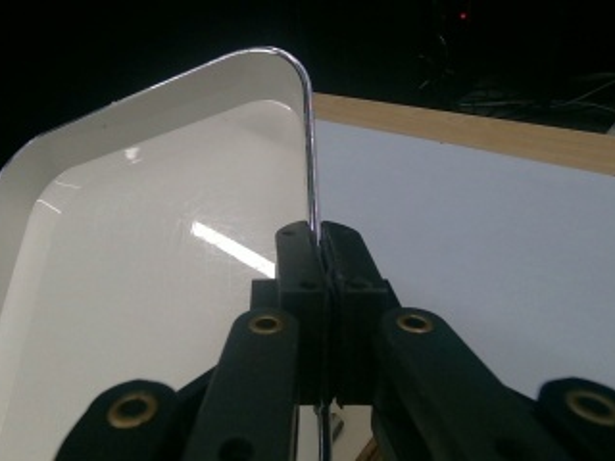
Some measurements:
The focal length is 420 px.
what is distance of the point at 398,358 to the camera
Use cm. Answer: about 6.4 centimeters
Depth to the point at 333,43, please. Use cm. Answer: about 149.1 centimeters
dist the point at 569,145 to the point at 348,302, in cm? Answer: about 42.3 centimeters
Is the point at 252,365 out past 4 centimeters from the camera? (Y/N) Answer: Y
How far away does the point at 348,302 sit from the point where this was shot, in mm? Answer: about 78 millimeters
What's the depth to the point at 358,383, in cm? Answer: about 8.0 centimeters
